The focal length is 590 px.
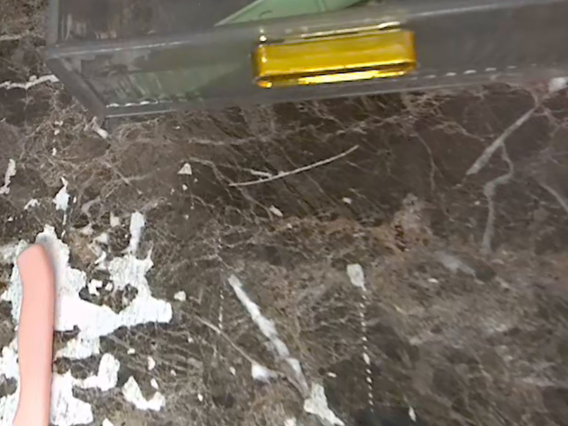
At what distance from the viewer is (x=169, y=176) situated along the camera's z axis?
12.58 inches

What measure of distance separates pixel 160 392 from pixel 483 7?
0.209 m

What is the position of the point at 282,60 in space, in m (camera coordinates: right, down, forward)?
(-0.001, -0.046, 0.195)

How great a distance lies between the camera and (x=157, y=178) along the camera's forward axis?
0.320m

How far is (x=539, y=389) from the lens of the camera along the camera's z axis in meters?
0.300

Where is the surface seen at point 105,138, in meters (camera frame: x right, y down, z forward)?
(-0.100, -0.039, 0.324)

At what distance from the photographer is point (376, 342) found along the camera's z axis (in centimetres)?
30.3

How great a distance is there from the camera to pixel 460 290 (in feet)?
1.012

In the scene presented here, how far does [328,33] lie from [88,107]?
9.8 centimetres

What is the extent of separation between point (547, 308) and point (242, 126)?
0.498ft

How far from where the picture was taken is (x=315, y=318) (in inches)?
11.99

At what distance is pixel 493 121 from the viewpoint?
1.070 ft

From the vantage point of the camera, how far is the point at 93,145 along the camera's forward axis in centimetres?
32.4

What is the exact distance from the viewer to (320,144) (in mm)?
324

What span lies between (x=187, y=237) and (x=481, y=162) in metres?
0.144

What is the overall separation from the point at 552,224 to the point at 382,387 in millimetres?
103

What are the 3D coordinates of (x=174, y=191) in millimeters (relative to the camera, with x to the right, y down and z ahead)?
(-59, -11, 318)
